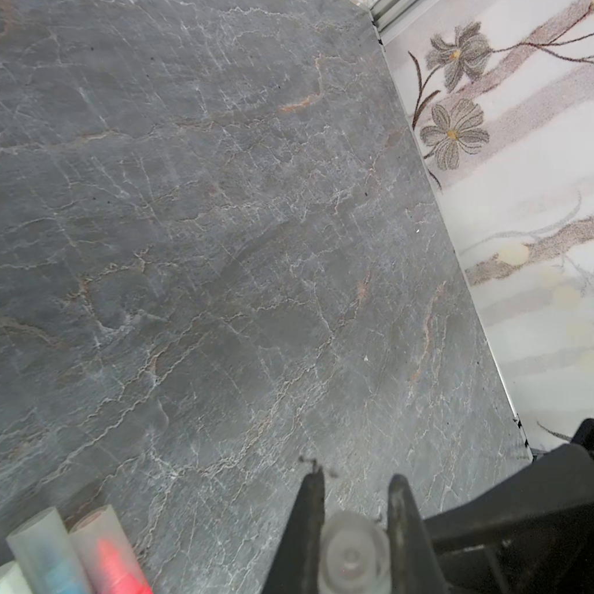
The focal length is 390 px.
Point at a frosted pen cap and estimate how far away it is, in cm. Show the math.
Pixel: (353, 568)
Opposite edges: (318, 566), (390, 566)
Span in pixels = 390 - 318 = 72 px
Real span ≈ 1.2 cm
Depth = focal length × real span / span in pixels = 390 × 1.2 / 72 = 6.5 cm
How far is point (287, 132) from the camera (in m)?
0.335
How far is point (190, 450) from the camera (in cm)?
19.8
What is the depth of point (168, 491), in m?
0.185
